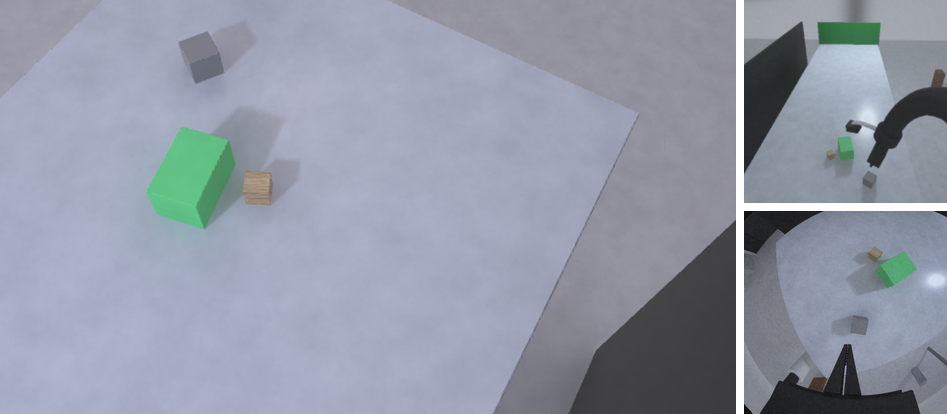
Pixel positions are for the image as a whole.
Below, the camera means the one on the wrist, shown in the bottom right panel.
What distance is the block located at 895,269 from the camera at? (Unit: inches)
6.3
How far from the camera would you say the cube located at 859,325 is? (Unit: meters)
0.206
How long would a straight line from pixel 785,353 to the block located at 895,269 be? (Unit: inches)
72.8
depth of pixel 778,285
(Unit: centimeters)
105.4
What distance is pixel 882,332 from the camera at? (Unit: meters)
0.238
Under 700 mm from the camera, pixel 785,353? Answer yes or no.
no
